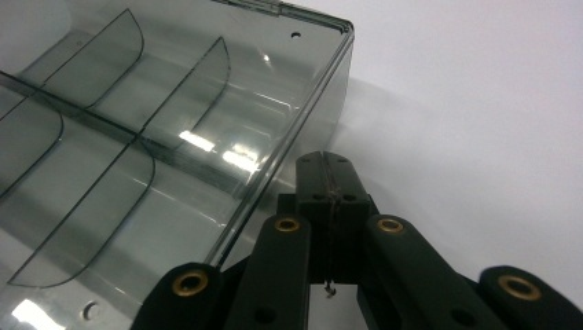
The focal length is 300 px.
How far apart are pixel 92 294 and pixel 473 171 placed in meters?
0.161

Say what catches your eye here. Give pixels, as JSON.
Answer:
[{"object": "box wall", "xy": [303, 129]}]

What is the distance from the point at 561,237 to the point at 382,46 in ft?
0.388

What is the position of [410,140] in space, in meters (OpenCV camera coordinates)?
(0.054, -0.011, 0.135)

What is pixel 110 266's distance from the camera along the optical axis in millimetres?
119

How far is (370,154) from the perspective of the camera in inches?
5.24

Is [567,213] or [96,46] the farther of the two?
[96,46]

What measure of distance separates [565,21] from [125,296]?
0.839 feet

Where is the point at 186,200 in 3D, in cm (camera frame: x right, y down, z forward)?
(-4.6, 1.6, 13.1)

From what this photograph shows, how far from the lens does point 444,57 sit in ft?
0.518

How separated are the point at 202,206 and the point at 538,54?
18.5cm

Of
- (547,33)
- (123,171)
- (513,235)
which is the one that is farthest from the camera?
(547,33)

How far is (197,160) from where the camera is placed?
0.130m

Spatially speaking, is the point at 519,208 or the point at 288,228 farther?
the point at 519,208

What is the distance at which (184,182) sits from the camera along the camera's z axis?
0.136m

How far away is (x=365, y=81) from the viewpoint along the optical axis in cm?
15.3

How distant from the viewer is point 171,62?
17.5cm

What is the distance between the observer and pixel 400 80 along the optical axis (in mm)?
152
